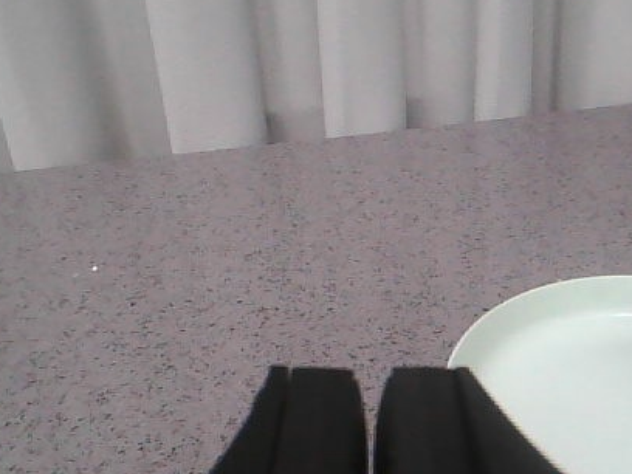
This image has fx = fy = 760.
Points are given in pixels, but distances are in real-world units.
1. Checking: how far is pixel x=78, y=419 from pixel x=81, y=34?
Straight line: 37.5 cm.
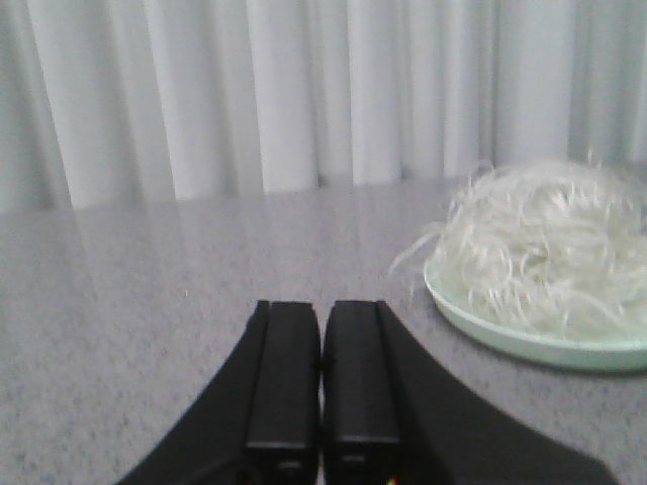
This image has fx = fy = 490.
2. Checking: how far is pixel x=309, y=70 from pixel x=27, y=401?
Straight line: 53.3 cm.
